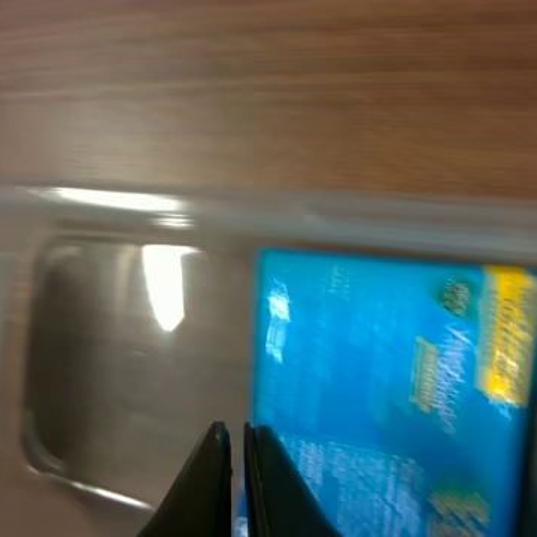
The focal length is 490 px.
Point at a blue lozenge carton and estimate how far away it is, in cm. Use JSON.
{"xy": [397, 340], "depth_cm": 13.8}
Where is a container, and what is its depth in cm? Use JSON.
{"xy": [52, 297], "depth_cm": 22.0}
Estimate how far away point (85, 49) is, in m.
0.215
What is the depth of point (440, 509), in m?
0.133
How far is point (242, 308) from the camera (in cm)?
19.2
